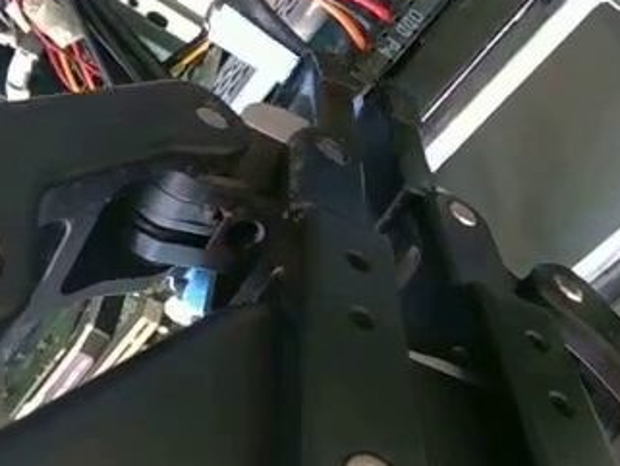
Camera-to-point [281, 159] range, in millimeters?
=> 117
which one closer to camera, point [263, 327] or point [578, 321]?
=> point [263, 327]
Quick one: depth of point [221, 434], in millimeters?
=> 70
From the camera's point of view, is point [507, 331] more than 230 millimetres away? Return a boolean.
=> False
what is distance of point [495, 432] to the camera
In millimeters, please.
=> 85
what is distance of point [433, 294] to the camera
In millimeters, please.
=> 111
